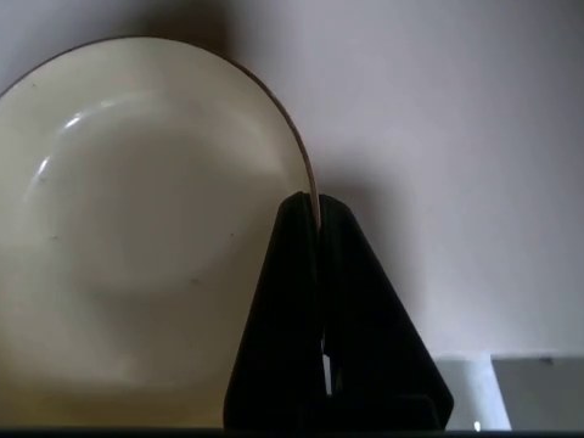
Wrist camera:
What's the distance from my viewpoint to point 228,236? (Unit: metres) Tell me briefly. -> In camera coordinates, point 228,236 has a depth of 0.171 m.
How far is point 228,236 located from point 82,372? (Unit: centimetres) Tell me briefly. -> The segment joining point 228,236 and point 82,372 has a length of 9.0 cm.
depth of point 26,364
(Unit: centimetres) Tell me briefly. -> The depth of point 26,364 is 16.9 cm.
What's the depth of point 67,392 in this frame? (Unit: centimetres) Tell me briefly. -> From the lens, point 67,392 is about 16.8 cm away.
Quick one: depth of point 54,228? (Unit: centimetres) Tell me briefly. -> Relative to the camera, point 54,228 sits at a depth of 18.2 cm.
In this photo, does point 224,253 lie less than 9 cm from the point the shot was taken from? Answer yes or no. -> No
